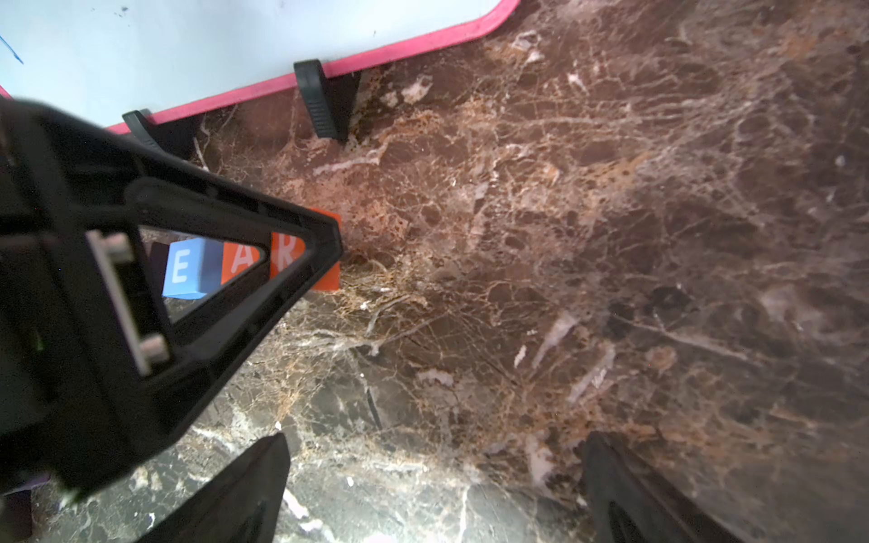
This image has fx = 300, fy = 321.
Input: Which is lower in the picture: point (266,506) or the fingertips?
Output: Point (266,506)
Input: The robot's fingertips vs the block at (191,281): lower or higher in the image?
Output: Lower
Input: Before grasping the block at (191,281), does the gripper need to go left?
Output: Yes
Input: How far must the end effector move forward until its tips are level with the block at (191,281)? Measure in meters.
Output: 0.087
